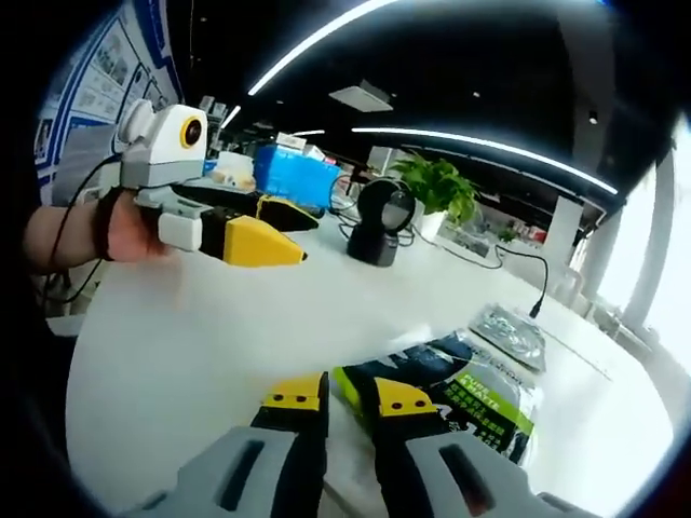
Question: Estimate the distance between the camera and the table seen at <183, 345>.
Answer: 0.104 m

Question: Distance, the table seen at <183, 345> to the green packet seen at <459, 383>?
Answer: 0.185 m

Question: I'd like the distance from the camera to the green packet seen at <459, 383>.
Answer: 0.134 m

